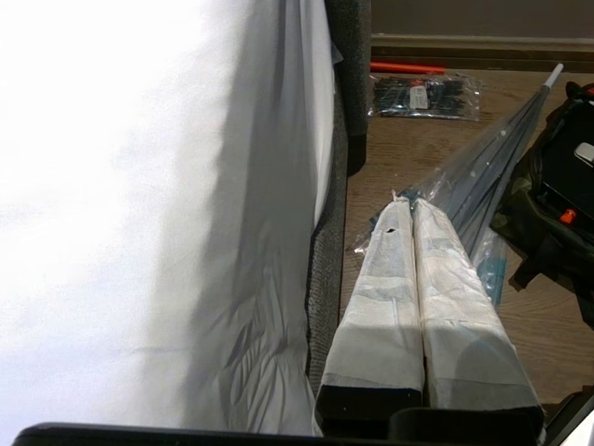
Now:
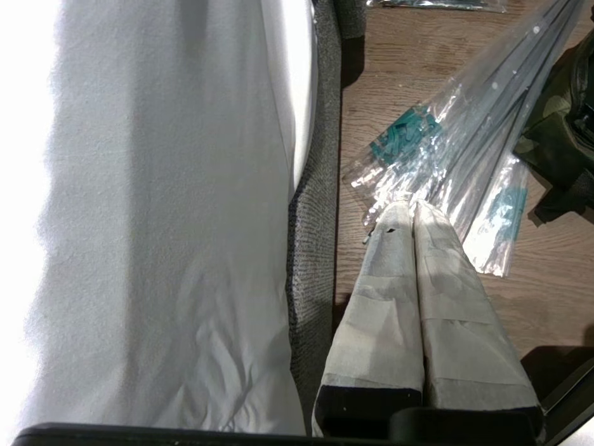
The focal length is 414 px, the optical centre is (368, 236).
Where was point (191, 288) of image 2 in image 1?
[262, 239]
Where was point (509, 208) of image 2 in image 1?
[491, 274]
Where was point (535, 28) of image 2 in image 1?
[502, 132]
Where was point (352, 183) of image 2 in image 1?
[354, 252]
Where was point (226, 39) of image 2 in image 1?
[288, 105]
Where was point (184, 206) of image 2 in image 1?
[263, 188]
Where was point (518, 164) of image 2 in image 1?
[496, 237]
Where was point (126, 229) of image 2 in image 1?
[242, 182]
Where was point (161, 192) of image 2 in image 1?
[256, 172]
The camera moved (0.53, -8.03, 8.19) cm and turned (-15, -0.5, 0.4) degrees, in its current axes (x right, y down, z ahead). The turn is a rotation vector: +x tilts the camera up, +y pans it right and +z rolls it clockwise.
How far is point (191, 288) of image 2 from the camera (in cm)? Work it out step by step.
In image 1: (262, 239)
Lens distortion: small
Corrected for the turn = (262, 239) rotated by (15, 0.5, -0.4) degrees = (262, 129)
Parallax in y = 129 - 288 = -159 px
Pixels from centre = 129 - 236 = -107 px
Depth = (focal length * move down - pixels from centre * move ahead) / parallax = (414 * (-8.03) - (-107) * 8.19) / (-159) = (-3324.42 - (-876.33)) / (-159) = -2448.09 / (-159) = 15.4 cm
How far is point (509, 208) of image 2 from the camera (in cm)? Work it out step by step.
In image 1: (491, 274)
Lens distortion: small
Corrected for the turn = (491, 274) rotated by (15, 0.5, -0.4) degrees = (496, 164)
Parallax in y = 164 - 208 = -44 px
Pixels from centre = 164 - 236 = -72 px
Depth = (focal length * move down - pixels from centre * move ahead) / parallax = (414 * (-8.03) - (-72) * 8.19) / (-44) = (-3324.42 - (-589.68)) / (-44) = -2734.74 / (-44) = 62.2 cm
